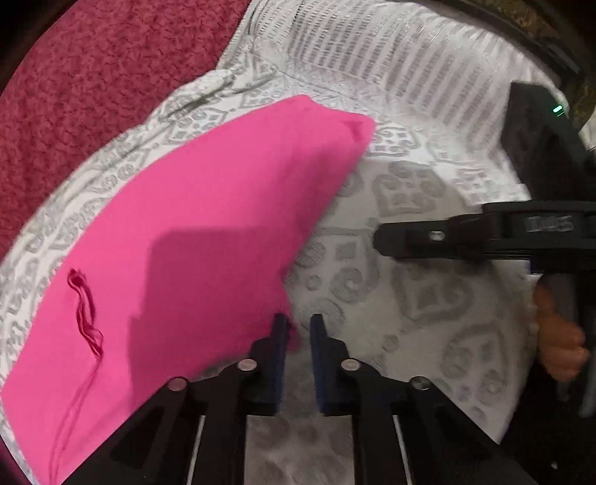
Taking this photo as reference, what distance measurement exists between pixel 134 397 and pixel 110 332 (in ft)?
0.157

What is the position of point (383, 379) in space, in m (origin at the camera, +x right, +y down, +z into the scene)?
(0.030, 0.042, 0.070)

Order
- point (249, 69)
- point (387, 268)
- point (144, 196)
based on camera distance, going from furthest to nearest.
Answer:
point (249, 69), point (144, 196), point (387, 268)

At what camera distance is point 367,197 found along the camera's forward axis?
7.51 inches

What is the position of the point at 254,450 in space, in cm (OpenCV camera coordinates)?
(-2.4, 10.2, 9.2)

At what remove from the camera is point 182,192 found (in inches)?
6.94

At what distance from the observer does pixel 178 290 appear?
0.133m

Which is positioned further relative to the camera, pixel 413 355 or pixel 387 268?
pixel 387 268

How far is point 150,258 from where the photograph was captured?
0.143m

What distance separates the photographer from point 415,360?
0.115 metres

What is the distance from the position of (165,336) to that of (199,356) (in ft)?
0.084

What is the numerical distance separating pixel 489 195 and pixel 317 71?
1.069 feet

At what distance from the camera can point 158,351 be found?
11.5 cm

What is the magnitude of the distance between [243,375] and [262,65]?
0.450 meters

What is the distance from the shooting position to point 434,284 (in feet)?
0.461

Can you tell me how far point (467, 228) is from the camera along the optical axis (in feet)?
0.272

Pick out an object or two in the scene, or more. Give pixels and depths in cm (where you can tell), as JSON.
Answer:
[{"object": "grey-patterned cover", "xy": [410, 187], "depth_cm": 20.0}, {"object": "dark pink cord", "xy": [86, 310]}, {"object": "maroon blanket", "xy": [93, 93]}]

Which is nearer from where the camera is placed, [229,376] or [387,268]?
[229,376]
